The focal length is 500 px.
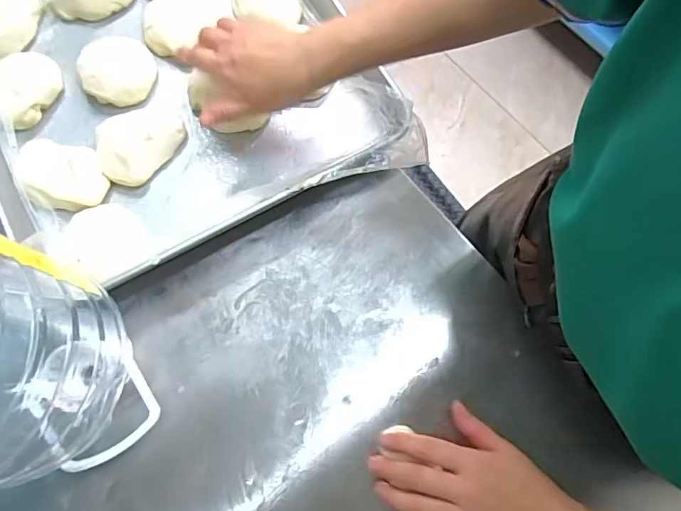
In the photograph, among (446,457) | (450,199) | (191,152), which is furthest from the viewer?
(450,199)

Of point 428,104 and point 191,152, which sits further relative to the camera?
point 428,104

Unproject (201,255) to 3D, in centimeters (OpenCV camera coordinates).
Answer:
(-14.2, 0.0, 51.0)

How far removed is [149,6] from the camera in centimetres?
57.8

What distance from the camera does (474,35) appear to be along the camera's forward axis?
0.405 m

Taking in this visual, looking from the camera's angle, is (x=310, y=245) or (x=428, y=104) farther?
(x=428, y=104)

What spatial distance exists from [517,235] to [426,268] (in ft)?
0.301

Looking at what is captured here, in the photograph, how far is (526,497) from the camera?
0.374 m

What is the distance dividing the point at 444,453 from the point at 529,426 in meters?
0.114

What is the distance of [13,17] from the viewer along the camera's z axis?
584mm

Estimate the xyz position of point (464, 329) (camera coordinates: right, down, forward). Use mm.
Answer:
(119, 72, 484)

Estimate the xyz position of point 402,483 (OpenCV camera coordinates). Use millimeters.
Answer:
(50, 183, 403)

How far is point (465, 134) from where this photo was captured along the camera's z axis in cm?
151.9

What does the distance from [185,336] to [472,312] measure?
0.921 feet

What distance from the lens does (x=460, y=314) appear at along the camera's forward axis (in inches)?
19.28

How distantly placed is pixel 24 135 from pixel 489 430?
564mm

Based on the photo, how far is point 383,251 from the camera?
0.502 metres

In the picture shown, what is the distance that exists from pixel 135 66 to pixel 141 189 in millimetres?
143

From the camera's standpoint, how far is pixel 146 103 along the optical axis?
1.804ft

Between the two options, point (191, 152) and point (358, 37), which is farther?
point (191, 152)

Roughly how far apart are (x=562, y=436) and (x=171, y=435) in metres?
0.361

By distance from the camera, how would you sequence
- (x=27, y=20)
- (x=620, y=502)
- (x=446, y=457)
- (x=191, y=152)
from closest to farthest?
(x=446, y=457) → (x=620, y=502) → (x=191, y=152) → (x=27, y=20)

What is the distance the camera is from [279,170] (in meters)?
0.533
